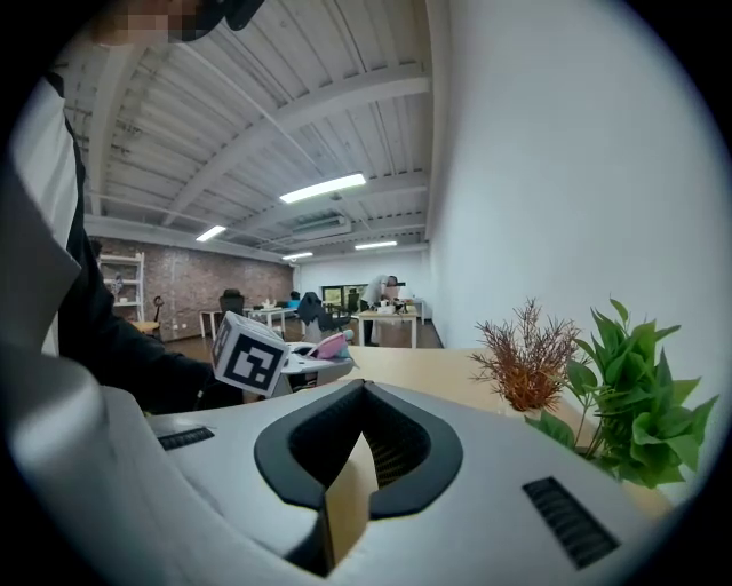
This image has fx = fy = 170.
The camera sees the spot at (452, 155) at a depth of 1.40 m.
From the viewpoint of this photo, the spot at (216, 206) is 3.00 m away.
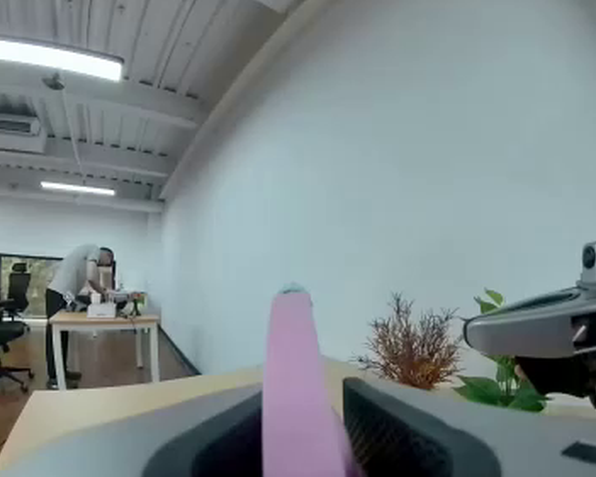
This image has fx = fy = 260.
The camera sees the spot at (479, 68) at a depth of 0.65 m.
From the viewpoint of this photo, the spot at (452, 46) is 0.73 m away.
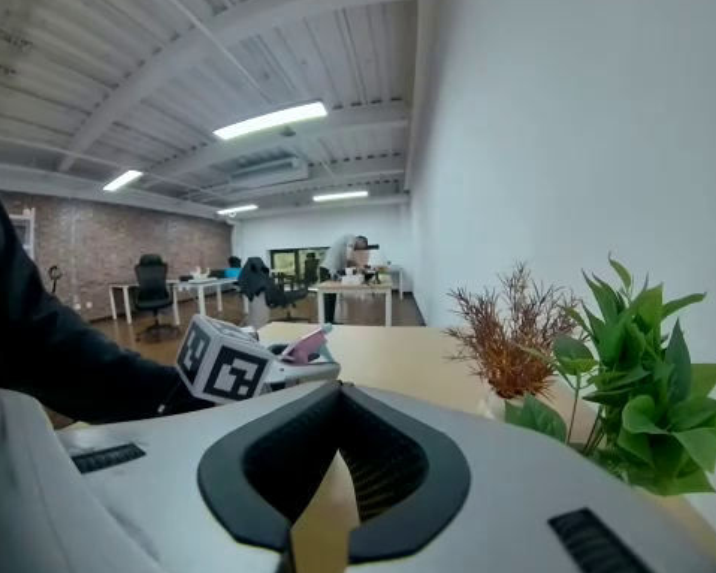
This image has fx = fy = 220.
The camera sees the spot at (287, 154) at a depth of 3.88 m.
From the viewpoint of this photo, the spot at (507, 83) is 0.56 m away.
